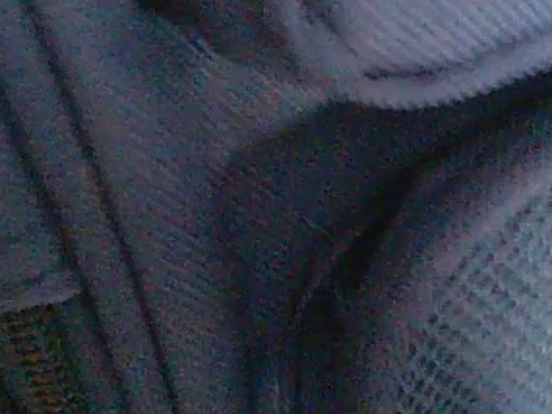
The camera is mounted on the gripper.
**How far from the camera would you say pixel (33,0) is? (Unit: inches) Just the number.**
2.7

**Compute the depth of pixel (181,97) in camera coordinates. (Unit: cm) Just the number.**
8.1

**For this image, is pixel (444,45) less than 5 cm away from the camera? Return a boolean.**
false

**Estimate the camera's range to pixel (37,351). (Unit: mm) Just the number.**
84

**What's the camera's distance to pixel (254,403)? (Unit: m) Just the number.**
0.098

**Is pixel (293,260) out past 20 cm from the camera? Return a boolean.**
false

